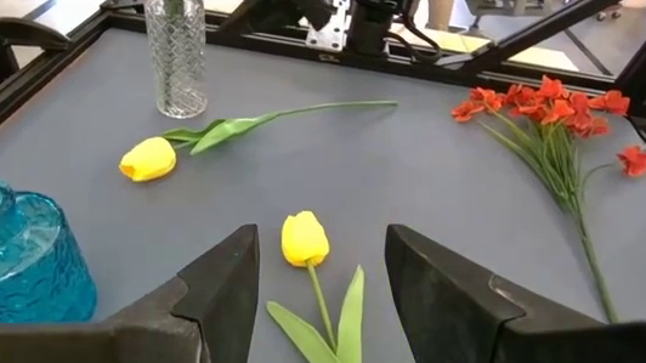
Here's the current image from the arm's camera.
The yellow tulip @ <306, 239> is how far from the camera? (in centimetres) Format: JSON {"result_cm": 29.2}
